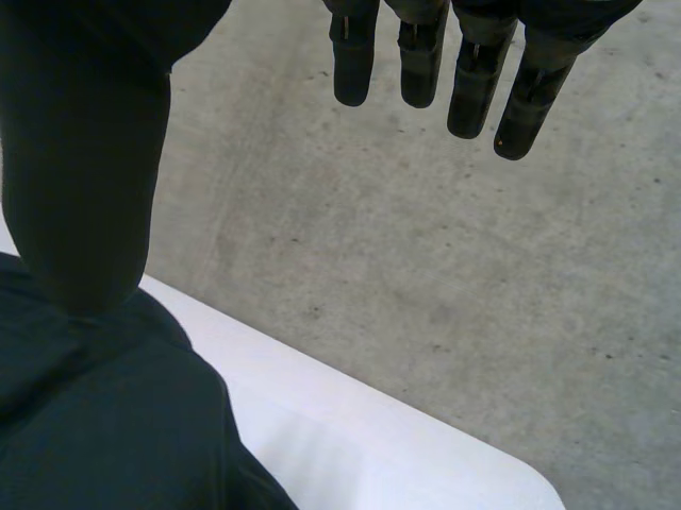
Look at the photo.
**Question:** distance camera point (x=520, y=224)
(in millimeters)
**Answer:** About 622 millimeters from the camera.

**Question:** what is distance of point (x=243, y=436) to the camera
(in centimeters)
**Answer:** Roughly 46.4 centimeters.

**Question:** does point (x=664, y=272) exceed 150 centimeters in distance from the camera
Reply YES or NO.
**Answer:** NO

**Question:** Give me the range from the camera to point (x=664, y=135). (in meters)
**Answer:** That's 0.575 meters.

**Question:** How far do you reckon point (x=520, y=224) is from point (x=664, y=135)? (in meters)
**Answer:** Around 0.222 meters, point to point.

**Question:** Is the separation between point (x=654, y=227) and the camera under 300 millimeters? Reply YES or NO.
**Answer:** NO

